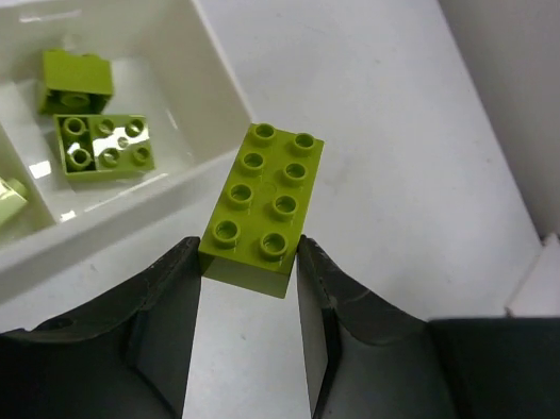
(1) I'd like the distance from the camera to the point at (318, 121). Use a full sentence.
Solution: From the lens, the point at (318, 121) is about 13 in away.
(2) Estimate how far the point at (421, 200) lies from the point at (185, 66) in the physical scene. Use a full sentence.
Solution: The segment joining the point at (185, 66) and the point at (421, 200) has a length of 10 in.
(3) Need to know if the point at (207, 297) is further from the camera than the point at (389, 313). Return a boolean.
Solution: true
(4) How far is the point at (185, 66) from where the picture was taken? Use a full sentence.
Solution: From where the picture was taken, the point at (185, 66) is about 9 in away.
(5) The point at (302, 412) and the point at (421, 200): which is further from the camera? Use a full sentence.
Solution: Comparing how far the point at (302, 412) and the point at (421, 200) are from the camera, the farther is the point at (421, 200).
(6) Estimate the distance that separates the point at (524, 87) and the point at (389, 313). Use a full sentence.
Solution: The point at (389, 313) lies at a distance from the point at (524, 87) of about 22 in.
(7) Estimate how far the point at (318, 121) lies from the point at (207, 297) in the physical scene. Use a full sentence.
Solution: A straight line from the point at (207, 297) to the point at (318, 121) would be 7 in long.
